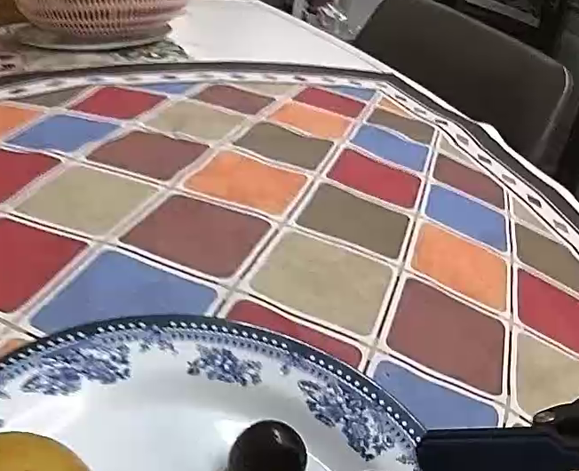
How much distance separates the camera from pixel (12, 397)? 177 mm.
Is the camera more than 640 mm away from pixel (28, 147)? No.
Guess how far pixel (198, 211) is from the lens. 326 mm.
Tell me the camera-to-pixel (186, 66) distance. 582 mm.
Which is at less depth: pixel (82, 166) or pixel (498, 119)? Pixel (82, 166).
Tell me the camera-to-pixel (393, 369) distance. 251 mm.
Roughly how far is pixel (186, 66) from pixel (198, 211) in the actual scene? 315 mm.
